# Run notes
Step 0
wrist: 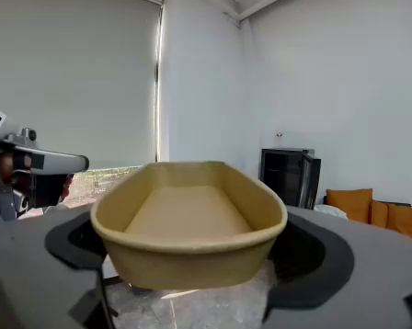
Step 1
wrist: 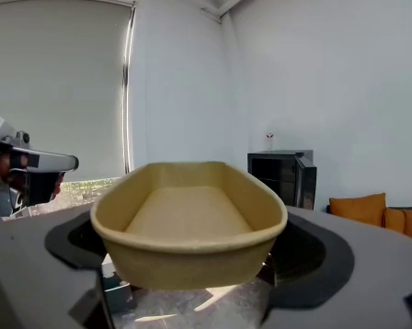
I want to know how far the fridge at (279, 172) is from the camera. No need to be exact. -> Somewhere near 0.94 m.
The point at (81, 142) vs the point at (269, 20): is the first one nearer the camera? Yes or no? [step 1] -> Yes
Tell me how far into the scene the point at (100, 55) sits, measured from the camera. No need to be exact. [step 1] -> 0.71 m, roughly.
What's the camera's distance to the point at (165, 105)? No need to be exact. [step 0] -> 0.98 m, roughly.
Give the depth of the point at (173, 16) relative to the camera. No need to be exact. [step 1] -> About 0.86 m.
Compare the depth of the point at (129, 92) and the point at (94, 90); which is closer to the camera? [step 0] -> That's the point at (94, 90).
